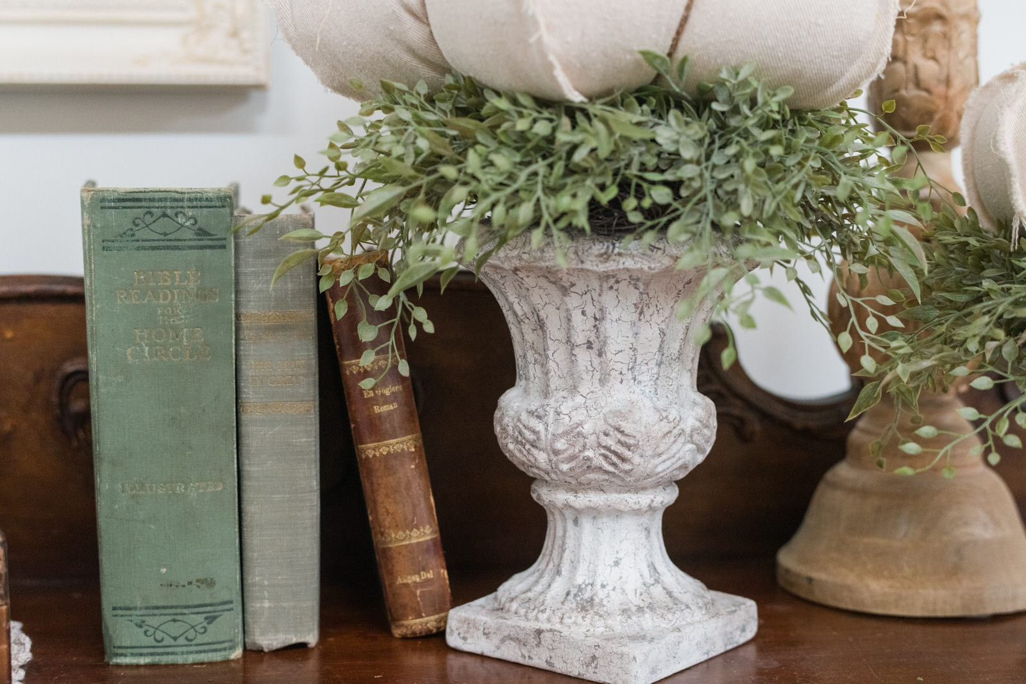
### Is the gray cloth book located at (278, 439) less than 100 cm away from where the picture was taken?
Yes.

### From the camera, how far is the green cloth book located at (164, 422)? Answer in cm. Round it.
74

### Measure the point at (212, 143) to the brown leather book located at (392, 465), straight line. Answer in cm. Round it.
29

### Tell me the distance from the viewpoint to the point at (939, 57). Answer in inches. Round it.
33

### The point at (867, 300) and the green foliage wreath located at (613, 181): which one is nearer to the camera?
green foliage wreath located at (613, 181)

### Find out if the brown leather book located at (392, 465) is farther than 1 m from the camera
No.

